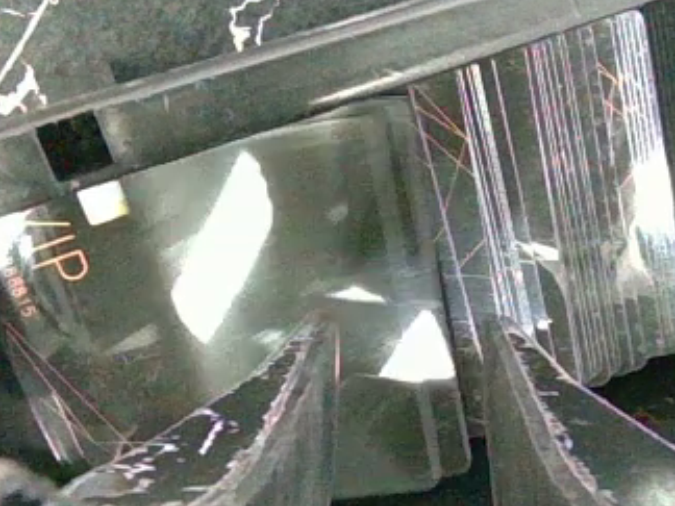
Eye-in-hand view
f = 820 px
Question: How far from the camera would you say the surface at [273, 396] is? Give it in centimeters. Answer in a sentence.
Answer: The surface at [273, 396] appears at a camera distance of 10.5 cm.

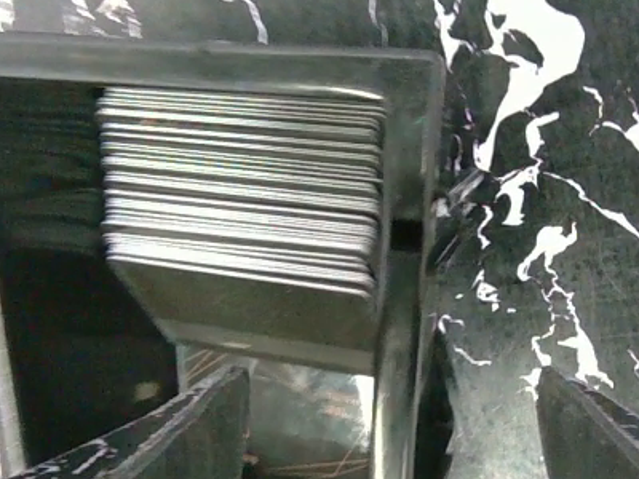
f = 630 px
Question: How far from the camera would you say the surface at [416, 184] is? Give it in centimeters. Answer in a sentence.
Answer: The surface at [416, 184] appears at a camera distance of 12.2 cm.

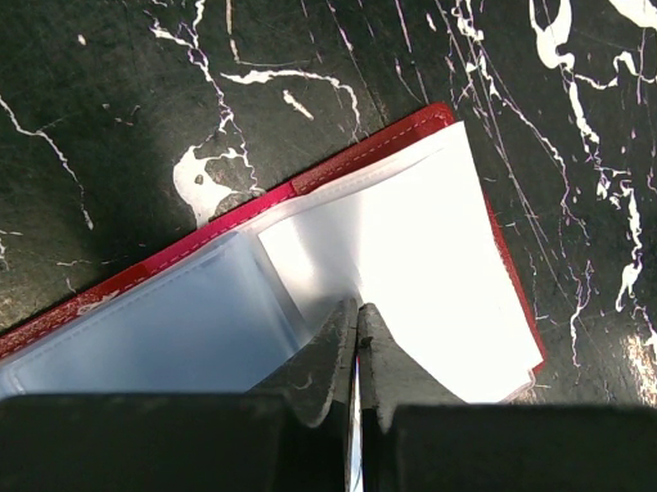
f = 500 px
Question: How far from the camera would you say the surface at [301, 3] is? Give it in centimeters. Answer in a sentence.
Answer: The surface at [301, 3] appears at a camera distance of 14.0 cm.

